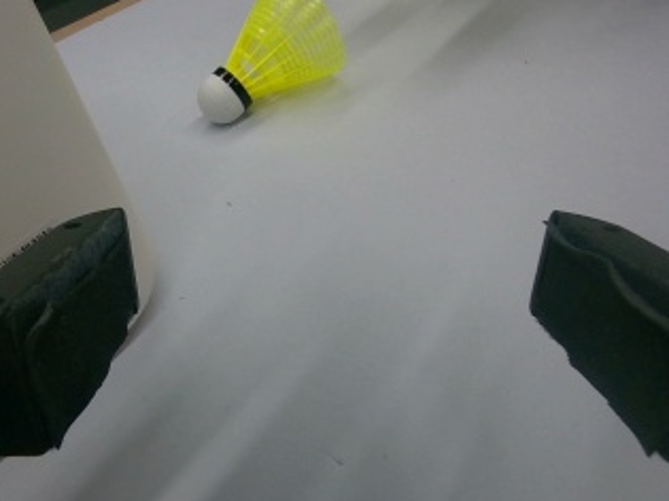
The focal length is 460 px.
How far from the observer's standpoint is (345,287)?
173mm

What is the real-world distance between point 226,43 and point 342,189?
20.5 cm

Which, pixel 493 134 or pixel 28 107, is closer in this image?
pixel 28 107

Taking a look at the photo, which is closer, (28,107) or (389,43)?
(28,107)

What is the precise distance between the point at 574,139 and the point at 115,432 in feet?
0.739

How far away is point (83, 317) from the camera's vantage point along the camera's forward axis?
0.242 feet

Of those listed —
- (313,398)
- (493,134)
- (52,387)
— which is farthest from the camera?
(493,134)

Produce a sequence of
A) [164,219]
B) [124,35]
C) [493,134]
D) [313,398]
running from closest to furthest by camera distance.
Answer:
[313,398]
[164,219]
[493,134]
[124,35]

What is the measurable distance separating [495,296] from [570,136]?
0.105 m

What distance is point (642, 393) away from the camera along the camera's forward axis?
73 millimetres

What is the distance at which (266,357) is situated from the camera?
6.11 inches

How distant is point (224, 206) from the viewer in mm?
212

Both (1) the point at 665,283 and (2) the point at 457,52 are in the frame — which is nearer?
(1) the point at 665,283

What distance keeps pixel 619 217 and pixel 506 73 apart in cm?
12.3

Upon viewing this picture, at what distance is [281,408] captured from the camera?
14.2 cm

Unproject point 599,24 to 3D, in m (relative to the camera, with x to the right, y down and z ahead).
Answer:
(0.167, -0.143, 0.301)

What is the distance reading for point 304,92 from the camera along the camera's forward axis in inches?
10.96

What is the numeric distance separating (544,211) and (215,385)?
0.470ft

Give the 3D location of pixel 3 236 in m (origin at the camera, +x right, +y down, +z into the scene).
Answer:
(-0.088, -0.004, 0.116)

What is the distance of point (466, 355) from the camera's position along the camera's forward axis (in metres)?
0.150

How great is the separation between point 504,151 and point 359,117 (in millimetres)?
78

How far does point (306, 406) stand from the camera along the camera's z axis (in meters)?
0.142

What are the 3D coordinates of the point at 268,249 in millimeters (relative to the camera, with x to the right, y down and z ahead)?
(-28, 0, 190)
